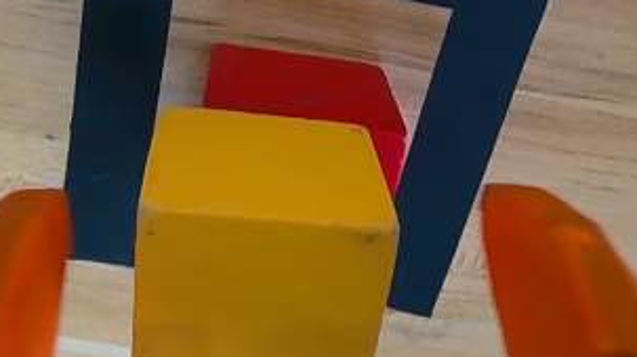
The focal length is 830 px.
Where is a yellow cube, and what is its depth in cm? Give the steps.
Location: (270, 223)
Opposite edges: (136, 254), (389, 281)
Size in pixels = sqrt((389 - 136)^2 + (281 - 254)^2) = 254 px
Actual size ≈ 3.7 cm
Depth = focal length * actual size / size in pixels = 830 * 3.7 / 254 = 12.1 cm
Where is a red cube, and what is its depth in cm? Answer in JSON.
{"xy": [251, 78], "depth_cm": 17.6}
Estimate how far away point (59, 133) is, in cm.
20.2
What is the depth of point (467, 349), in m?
0.227
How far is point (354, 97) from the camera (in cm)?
17.4
